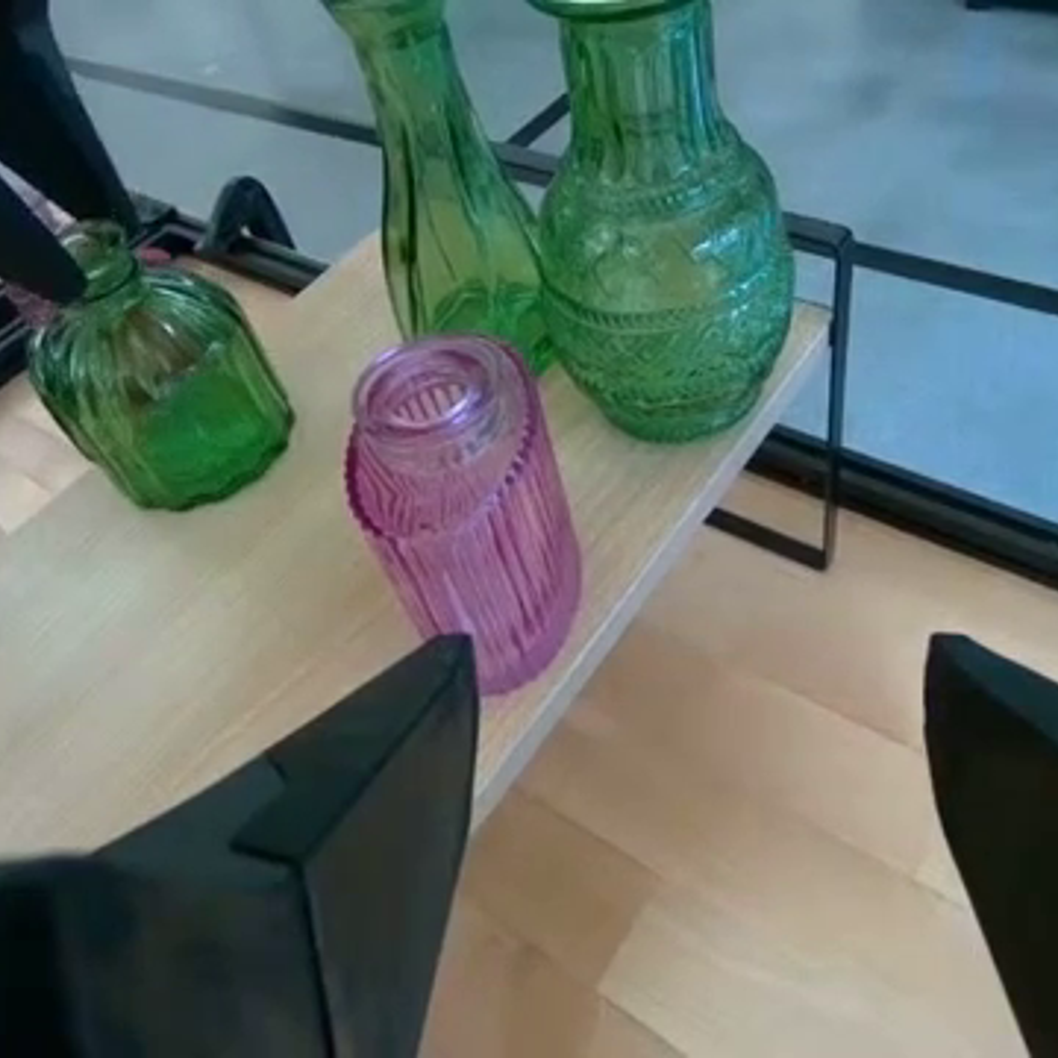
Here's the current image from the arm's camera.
A person facing toward the camera: which side of the green vase located at column 151, row 371 is the pink ribbed vase located at column 451, row 465 on for them, left or right? Answer: Left
Counting objects from the left edge of the photo, would the pink ribbed vase located at column 451, row 465 be counted before the green vase located at column 151, row 371? Answer: No
